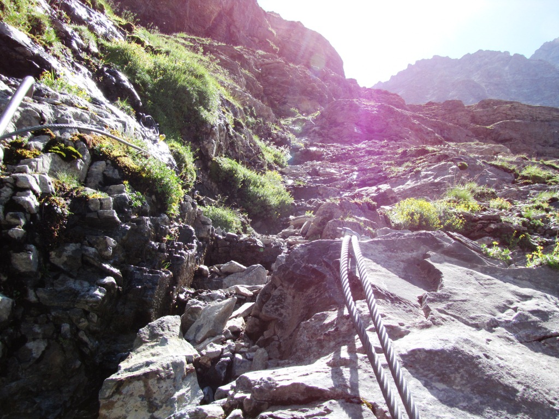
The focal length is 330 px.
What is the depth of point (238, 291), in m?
4.39
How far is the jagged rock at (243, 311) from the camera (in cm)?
379.5
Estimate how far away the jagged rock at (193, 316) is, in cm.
380.5
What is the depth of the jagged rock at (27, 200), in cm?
313.3
